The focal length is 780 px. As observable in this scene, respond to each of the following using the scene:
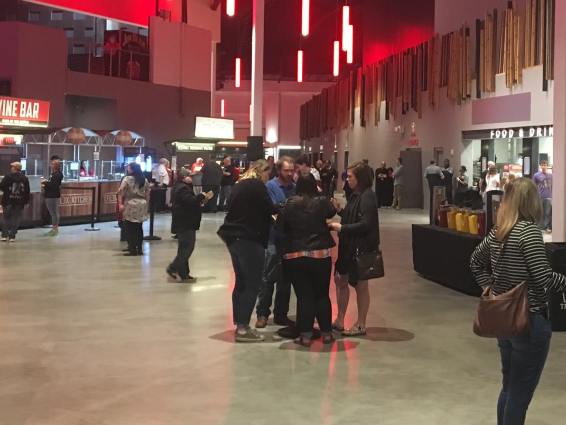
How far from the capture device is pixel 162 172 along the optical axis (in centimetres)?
1788

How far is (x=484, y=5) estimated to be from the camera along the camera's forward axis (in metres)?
21.4

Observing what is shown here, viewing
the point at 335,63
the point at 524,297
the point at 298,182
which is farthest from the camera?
the point at 335,63

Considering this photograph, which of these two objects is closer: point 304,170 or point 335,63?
point 304,170

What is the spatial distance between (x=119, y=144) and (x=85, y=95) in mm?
1608

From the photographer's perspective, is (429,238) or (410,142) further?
(410,142)

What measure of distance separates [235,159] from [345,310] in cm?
2208

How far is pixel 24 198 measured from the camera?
14.0 m

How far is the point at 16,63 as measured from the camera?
1879 centimetres

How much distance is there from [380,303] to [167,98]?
17.5 meters

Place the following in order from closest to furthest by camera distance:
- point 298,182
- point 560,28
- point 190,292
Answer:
point 298,182 → point 560,28 → point 190,292

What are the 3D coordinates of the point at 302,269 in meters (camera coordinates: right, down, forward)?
(0.16, 0.46, 6.36)

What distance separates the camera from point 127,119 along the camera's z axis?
23142 mm

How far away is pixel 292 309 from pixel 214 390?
2923 mm

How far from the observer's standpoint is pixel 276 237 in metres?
7.40

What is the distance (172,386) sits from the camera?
5.37 metres

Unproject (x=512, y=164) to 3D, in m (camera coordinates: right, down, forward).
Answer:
(5.53, -1.15, 18.30)

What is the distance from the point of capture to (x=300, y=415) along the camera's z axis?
4692mm

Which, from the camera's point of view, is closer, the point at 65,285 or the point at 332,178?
the point at 65,285

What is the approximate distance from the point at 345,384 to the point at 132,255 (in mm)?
7668

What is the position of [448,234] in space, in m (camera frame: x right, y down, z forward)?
(2.03, 0.27, 9.43)

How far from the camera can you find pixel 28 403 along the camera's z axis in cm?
504

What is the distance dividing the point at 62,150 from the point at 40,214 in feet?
10.6
